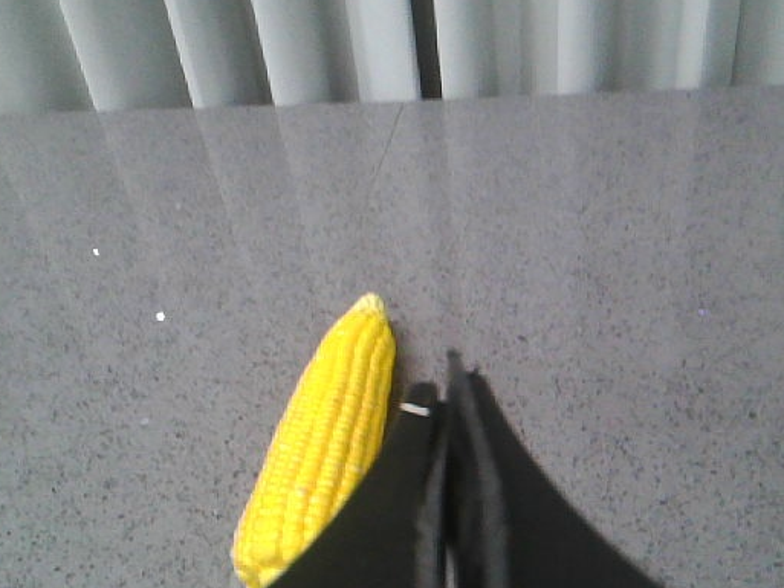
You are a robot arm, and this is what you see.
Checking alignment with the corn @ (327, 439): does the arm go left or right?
left
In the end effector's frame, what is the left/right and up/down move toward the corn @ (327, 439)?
left: 5.1 centimeters, down: 12.7 centimeters
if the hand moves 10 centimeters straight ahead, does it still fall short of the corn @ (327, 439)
yes
